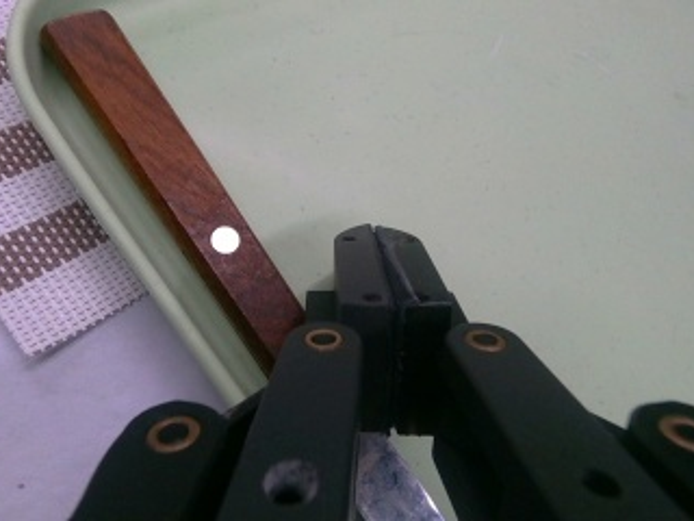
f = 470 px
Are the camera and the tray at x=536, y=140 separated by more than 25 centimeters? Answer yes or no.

no

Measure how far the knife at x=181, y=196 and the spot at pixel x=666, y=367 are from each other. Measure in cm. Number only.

14.2

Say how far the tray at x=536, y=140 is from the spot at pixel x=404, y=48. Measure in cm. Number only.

5.1

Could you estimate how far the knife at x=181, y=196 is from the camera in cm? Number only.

9.5

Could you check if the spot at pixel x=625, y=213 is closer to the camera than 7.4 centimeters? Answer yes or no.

no

